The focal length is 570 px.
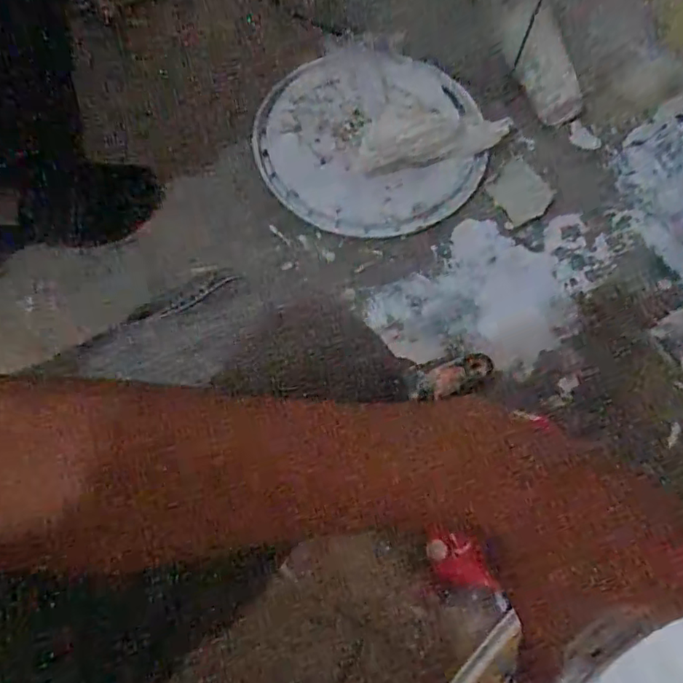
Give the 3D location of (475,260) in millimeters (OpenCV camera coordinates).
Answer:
(163, -99, 693)

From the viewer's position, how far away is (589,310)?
67.3cm

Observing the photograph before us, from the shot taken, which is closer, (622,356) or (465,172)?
(622,356)

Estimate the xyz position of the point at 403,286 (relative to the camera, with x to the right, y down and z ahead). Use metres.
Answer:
(0.074, -0.066, 0.684)

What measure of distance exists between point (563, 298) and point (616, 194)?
6.79 inches

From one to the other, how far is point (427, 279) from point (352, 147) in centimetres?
19.8

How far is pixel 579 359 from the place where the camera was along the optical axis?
644 mm

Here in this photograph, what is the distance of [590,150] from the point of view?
76.1cm

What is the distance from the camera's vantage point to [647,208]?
0.72 m

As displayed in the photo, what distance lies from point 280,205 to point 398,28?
26.5 centimetres

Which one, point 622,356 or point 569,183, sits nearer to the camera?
point 622,356

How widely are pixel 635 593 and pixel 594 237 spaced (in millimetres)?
525

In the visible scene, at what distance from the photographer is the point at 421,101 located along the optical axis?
2.400ft

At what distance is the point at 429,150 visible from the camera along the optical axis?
0.72 meters

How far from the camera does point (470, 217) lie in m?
0.71

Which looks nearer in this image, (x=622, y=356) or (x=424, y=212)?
(x=622, y=356)

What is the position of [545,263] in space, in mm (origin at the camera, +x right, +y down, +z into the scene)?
(248, -96, 695)

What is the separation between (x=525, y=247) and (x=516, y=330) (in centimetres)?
11.7

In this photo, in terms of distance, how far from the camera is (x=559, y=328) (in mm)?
661

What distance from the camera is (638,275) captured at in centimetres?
68.7

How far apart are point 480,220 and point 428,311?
0.14 metres
